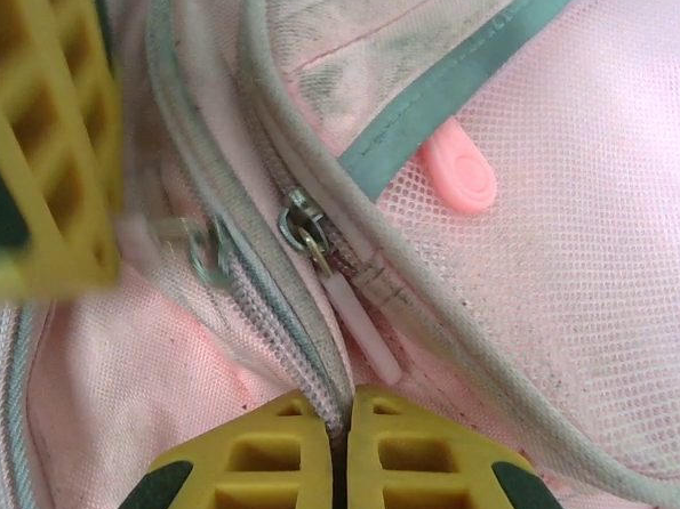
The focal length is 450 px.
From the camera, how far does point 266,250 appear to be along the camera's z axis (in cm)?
8.0

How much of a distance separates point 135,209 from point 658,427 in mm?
113

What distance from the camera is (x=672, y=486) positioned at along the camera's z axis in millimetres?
84

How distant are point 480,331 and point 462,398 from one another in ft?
0.056

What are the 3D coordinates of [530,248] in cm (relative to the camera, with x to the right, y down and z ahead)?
(4.0, -0.1, 9.4)

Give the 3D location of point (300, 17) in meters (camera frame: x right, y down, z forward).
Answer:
(-0.008, -0.046, 0.086)

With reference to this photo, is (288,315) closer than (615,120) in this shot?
Yes

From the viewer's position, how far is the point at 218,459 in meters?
0.065

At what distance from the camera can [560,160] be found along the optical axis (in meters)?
0.102

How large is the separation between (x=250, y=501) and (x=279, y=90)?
6.5 centimetres

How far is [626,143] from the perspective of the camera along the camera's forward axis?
0.363ft

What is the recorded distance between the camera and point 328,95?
8.3cm

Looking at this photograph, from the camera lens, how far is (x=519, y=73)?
10.4 centimetres

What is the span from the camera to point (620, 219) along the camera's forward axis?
0.341ft

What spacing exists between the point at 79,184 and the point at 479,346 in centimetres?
7.0

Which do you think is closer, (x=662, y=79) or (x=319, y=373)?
(x=319, y=373)

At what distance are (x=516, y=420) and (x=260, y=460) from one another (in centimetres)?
4.7

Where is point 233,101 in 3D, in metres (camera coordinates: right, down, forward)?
(-0.020, -0.029, 0.084)

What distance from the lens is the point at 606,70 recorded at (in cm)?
11.3

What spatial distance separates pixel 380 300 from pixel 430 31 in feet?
0.189

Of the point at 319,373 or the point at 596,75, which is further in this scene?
the point at 596,75
